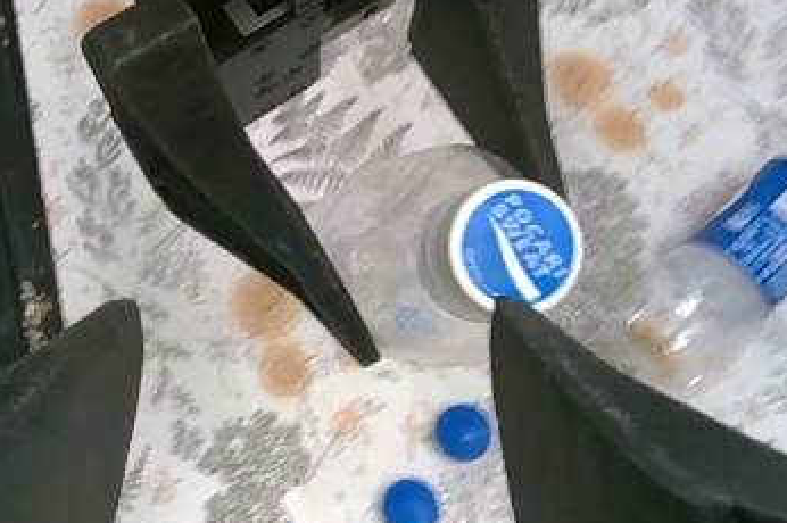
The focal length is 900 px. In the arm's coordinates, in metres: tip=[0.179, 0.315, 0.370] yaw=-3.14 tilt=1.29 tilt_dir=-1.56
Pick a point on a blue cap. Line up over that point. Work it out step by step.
Blue cap: pixel (410, 505)
Going straight down, the gripper lands at: (331, 509)
Error right in the picture ≈ 0.040 m
Error up in the picture ≈ 0.001 m
Picture right, in the arm's axes = (cos(yaw), sin(yaw)) = (cos(-3.14), sin(-3.14)) = (-1.000, -0.002)
Picture up, in the arm's axes = (-sin(yaw), cos(yaw)) = (0.002, -1.000)
Move = error right × picture right + error up × picture up = 0.040 × (-1.000, -0.002) + 0.001 × (0.002, -1.000) = (-0.040, -0.001) m
Target = tip + move = (0.179, 0.315) + (-0.040, -0.001) = (0.139, 0.314) m
Distance to move = √((-0.040)² + (-0.001)²) = 0.040 m
Already lined up (within 0.02 m)? 0.040 ≥ 0.02, so no
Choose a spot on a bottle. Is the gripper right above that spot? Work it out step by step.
Bottle: pixel (437, 233)
Going straight down, the gripper lands at: (331, 509)
Error right in the picture ≈ 0.025 m
Error up in the picture ≈ 0.031 m
Picture right, in the arm's axes = (cos(yaw), sin(yaw)) = (cos(-3.14), sin(-3.14)) = (-1.000, -0.002)
Picture up, in the arm's axes = (-sin(yaw), cos(yaw)) = (0.002, -1.000)
Move = error right × picture right + error up × picture up = 0.025 × (-1.000, -0.002) + 0.031 × (0.002, -1.000) = (-0.025, -0.031) m
Target = tip + move = (0.179, 0.315) + (-0.025, -0.031) = (0.154, 0.284) m
Distance to move = √((-0.025)² + (-0.031)²) = 0.040 m
Lined up (within 0.02 m)? 0.040 ≥ 0.02, so no
